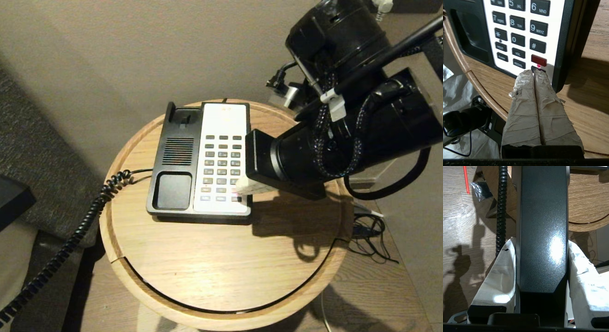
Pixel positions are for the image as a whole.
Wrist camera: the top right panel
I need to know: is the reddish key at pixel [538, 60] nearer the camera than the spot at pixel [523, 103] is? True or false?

false

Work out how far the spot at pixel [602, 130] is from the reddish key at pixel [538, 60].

about 116 millimetres

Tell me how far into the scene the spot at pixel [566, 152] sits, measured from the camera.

about 64 millimetres

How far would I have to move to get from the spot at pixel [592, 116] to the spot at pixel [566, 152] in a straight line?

about 126 millimetres

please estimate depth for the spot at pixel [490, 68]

about 235 millimetres

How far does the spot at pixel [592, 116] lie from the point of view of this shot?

about 175 millimetres

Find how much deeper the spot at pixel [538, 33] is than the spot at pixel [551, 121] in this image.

about 37 millimetres

